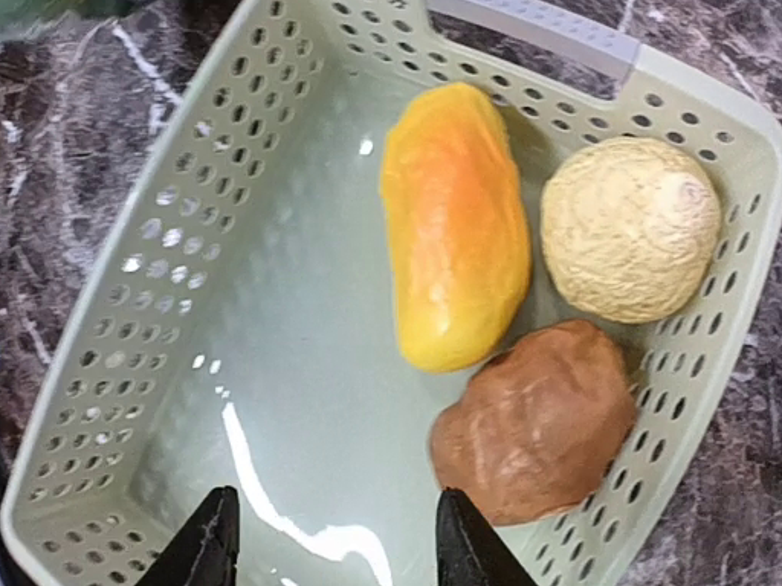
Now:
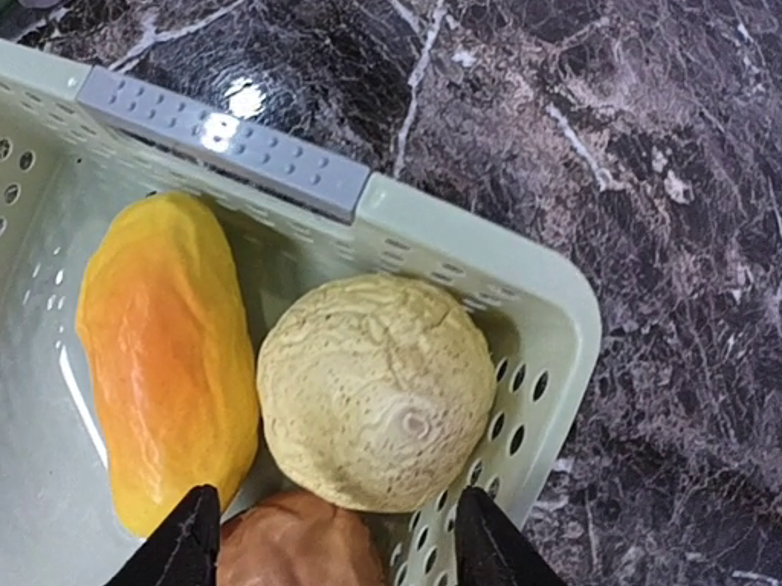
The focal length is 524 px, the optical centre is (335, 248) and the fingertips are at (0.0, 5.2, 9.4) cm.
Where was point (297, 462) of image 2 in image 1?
[590, 257]
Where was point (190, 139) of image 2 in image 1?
[518, 16]
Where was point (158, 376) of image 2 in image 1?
[469, 200]
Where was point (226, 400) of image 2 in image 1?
[517, 232]
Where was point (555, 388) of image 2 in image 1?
[764, 207]
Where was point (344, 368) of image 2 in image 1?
[634, 167]
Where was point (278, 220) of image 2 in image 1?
[546, 107]
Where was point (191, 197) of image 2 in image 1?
[476, 88]
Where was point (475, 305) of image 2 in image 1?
[698, 161]
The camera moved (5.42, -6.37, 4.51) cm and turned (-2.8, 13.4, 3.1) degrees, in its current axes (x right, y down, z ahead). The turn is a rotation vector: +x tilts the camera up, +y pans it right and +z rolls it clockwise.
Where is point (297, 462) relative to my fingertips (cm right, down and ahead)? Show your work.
Same point in image 1: (590, 257)
Lens distortion: large, but it mostly cancels out here
With the camera's turn undone = (590, 257) rotated by (2.8, -13.4, -3.1) degrees = (451, 222)
Shift in y = 222 - 462 = -240 px
Pixels from centre = 222 - 248 = -26 px
Depth = (focal length * move down - pixels from centre * move ahead) / shift = (524 * (-6.37) - (-26) * 4.51) / (-240) = (-3337.88 - (-117.26)) / (-240) = -3220.62 / (-240) = 13.4 cm
Right of the camera: about -1.0 cm
Down from the camera: about 5.8 cm
Offset = (right, down, depth) - fingertips = (-1.0, 5.8, 13.4) - (0.0, 5.2, 9.4) = (-1.0, 0.6, 4.0) cm
Between the fingers? no
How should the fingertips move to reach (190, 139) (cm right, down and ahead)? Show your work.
Same point in image 1: (518, 16)
Lens distortion: too large to triangulate
Depth by eye: about 11.9 cm
Right of the camera: about -3.4 cm
Down from the camera: about -2.6 cm
Offset = (right, down, depth) - fingertips = (-3.4, -2.6, 11.9) - (0.0, 5.2, 9.4) = (-3.4, -7.8, 2.5) cm
Between the fingers? no
